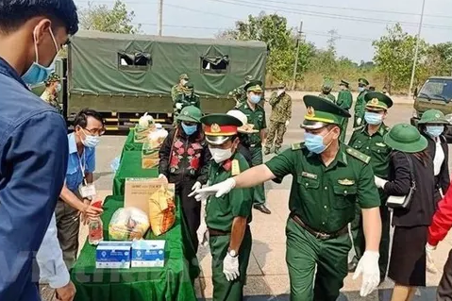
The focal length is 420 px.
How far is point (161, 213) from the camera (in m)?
2.383
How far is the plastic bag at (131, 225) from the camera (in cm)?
226.6
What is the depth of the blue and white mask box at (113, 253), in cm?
193.8
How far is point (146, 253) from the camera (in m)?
1.989
